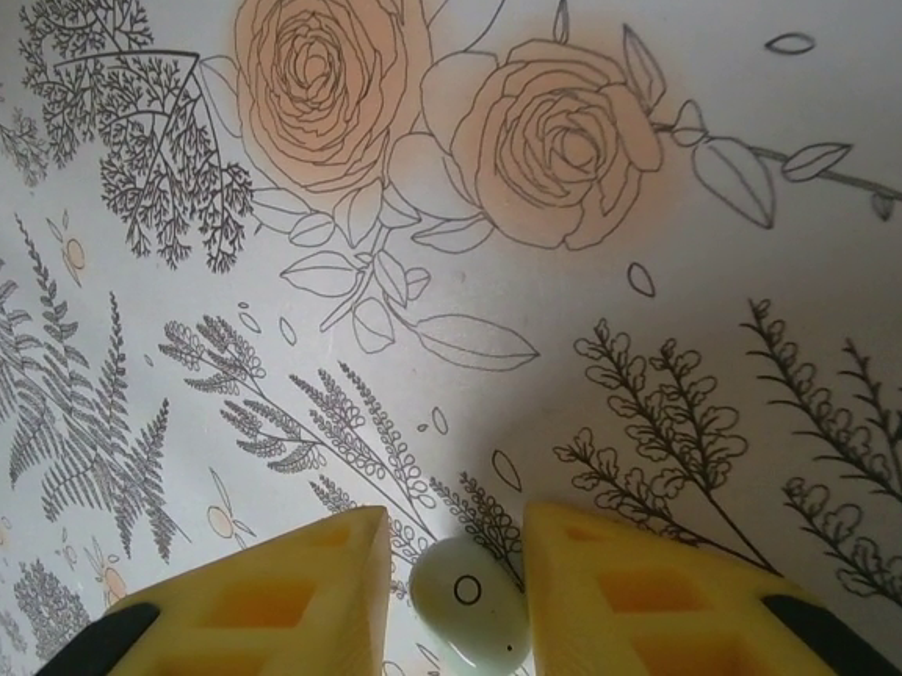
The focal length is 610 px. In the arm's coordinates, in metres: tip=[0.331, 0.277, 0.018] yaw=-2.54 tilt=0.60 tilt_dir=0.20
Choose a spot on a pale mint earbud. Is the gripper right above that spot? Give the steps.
Pale mint earbud: at (472, 603)
Spot straight below the gripper: (479, 511)
Error right in the image ≈ 0.003 m
Error up in the image ≈ -0.012 m
Image right, in the arm's axes = (cos(yaw), sin(yaw)) = (cos(-2.54), sin(-2.54)) = (-0.824, -0.566)
Image up, in the arm's axes = (-sin(yaw), cos(yaw)) = (0.566, -0.824)
Move = error right × image right + error up × image up = 0.003 × (-0.824, -0.566) + (-0.012) × (0.566, -0.824) = (-0.009, 0.008) m
Target = tip + move = (0.331, 0.277) + (-0.009, 0.008) = (0.322, 0.285) m
Length of the move = √((-0.009)² + 0.008²) = 0.012 m
Lined up (within 0.02 m)? 0.012 < 0.02, so yes
